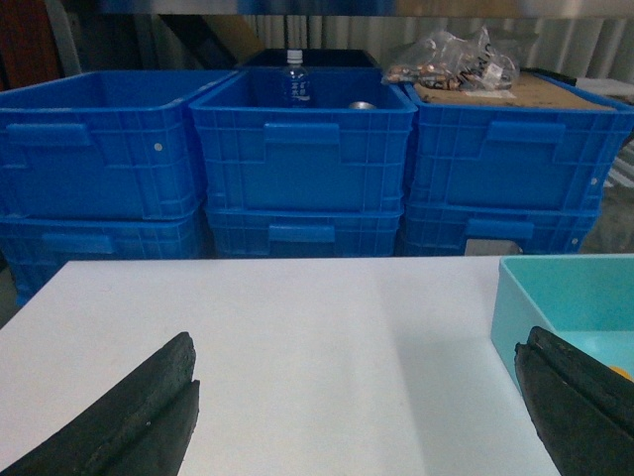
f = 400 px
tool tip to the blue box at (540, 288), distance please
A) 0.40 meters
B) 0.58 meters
A

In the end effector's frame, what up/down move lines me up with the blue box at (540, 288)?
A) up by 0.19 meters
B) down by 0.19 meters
B

